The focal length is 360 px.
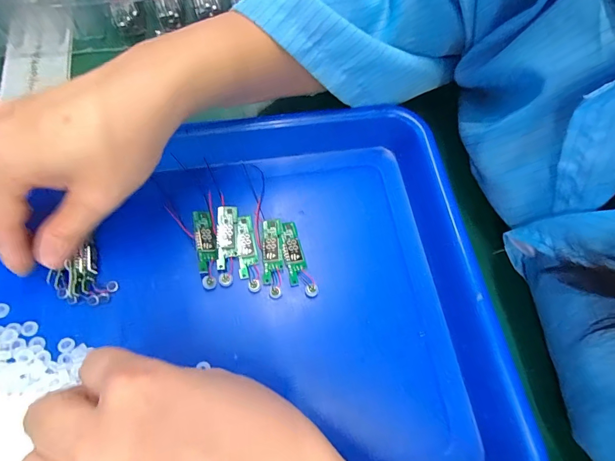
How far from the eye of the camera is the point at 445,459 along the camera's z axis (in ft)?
0.642

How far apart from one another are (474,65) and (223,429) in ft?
0.800

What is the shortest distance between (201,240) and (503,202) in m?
0.189

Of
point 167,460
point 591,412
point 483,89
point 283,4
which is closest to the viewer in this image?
point 167,460

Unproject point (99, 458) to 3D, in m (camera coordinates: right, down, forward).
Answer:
(-0.066, 0.073, 0.116)

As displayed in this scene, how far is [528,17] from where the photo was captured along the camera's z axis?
187 mm

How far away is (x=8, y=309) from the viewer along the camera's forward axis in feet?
0.692

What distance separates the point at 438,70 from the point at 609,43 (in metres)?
0.117

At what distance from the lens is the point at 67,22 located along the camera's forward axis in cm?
29.1

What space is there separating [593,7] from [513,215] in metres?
0.108

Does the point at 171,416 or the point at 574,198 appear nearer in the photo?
the point at 171,416

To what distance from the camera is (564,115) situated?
0.554ft

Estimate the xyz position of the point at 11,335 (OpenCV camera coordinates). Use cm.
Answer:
(-16.5, 5.9, 20.3)

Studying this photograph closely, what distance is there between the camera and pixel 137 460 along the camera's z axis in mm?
117

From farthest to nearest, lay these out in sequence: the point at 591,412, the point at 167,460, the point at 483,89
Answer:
the point at 483,89 > the point at 591,412 > the point at 167,460

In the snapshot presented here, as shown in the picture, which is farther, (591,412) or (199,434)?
(591,412)

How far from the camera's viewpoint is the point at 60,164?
6.55 inches

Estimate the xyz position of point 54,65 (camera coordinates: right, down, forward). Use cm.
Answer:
(-20.4, -13.4, 29.5)

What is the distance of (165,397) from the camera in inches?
5.01

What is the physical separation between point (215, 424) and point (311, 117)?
0.636 ft

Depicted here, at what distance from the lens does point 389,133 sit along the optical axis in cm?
26.2

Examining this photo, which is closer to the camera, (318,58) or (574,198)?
(574,198)

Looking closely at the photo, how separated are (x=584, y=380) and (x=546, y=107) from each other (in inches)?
5.19
